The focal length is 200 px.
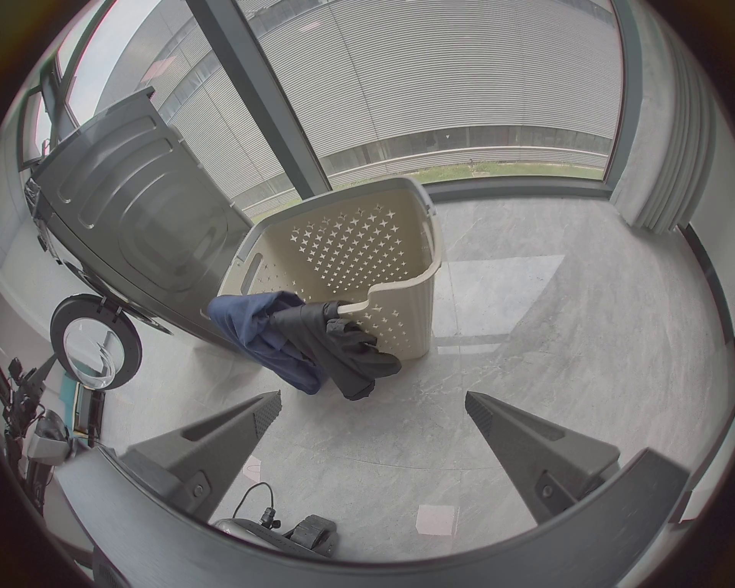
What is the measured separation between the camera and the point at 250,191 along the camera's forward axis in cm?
84.7

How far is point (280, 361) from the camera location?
330 millimetres

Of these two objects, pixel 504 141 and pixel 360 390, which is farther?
pixel 504 141

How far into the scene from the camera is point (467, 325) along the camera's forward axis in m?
0.495

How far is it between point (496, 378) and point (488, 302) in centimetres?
20.6

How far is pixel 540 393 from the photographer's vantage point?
346 mm

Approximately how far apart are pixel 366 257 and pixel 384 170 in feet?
1.652

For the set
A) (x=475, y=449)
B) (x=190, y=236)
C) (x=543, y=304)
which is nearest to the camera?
(x=475, y=449)

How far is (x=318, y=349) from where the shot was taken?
0.929 feet

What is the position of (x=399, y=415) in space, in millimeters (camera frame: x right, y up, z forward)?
(72, -293, 428)

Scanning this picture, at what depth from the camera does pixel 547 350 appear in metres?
0.388

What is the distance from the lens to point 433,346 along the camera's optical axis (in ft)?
1.623

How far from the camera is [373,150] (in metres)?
0.690

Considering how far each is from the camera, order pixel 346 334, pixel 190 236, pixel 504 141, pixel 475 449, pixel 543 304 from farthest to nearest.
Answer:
pixel 504 141, pixel 543 304, pixel 190 236, pixel 475 449, pixel 346 334

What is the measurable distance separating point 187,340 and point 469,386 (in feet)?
4.211

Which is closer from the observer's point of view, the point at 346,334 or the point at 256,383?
the point at 346,334

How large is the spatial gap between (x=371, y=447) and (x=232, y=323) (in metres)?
0.411

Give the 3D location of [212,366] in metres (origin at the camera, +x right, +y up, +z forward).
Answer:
(-0.660, -0.312, 0.676)

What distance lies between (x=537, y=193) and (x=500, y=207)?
0.219m

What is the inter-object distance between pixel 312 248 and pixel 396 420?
1.533 ft

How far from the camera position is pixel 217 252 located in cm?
46.5

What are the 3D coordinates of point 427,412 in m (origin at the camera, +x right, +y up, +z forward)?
(0.135, -0.280, 0.414)

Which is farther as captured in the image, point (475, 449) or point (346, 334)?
point (475, 449)
